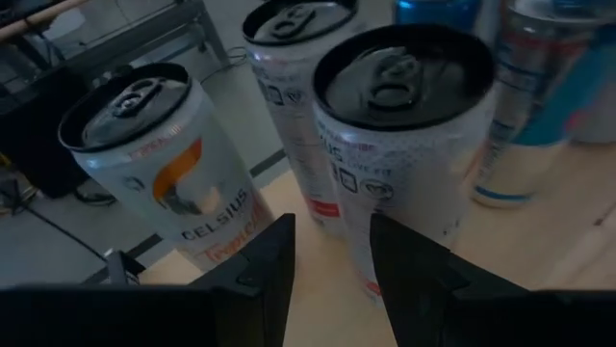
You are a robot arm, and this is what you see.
The spot at x=172, y=28 has a depth from the camera of 210.2 cm.
Going straight from the spot at x=151, y=215 to the spot at x=18, y=136 covers 209.3 cm.
The spot at x=498, y=35 has a depth from the camera of 15.5 cm.
By my estimate, the spot at x=18, y=136 is 161.5 cm from the camera.
